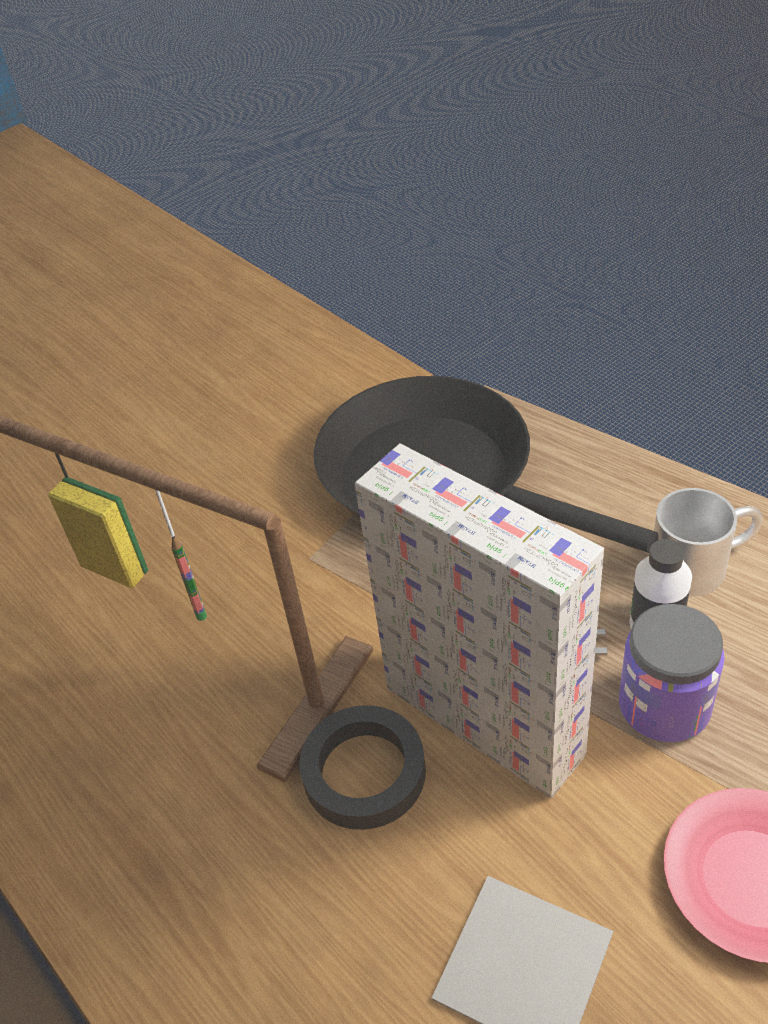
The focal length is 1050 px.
Okay, and how long is the sponge at pixel (99, 531)? Tell me briefly. Answer: Around 10.6 cm long.
What's the jar at pixel (671, 672)'s width? Tell me briefly. Answer: Best guess: 7.9 cm.
So how far away from us is the pencil at pixel (188, 579) in this picture? Tell me briefly. Answer: Depth: 94.1 cm.
Work out how long the jar at pixel (671, 672) is. Answer in a sentence. Answer: That's around 12.1 cm.
How distant is the mug at pixel (704, 525) from the pencil at pixel (188, 579)? Tell me briefly. Answer: About 51.7 cm, straight-line.
Depth reading at the jar at pixel (671, 672)? Tell me briefly. Answer: 86.5 cm from the camera.
